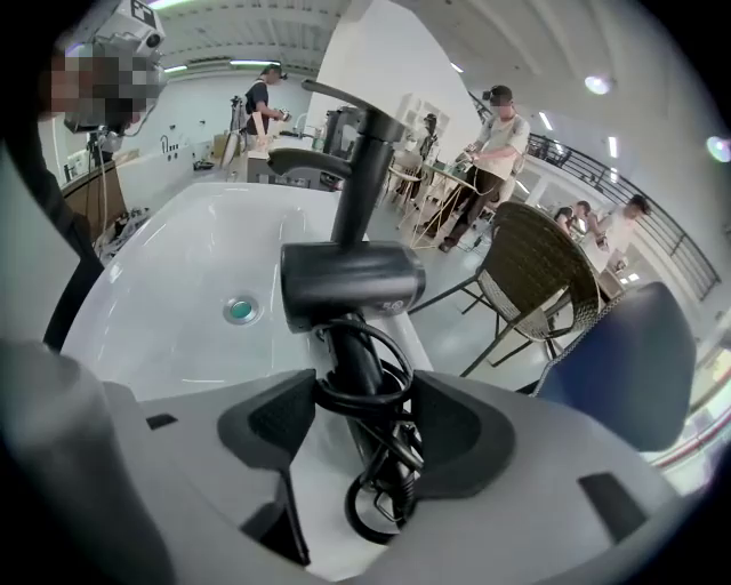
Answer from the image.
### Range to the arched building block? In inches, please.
Not in this picture

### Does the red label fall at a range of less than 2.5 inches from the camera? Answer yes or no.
Not in view

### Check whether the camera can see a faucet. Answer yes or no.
Yes

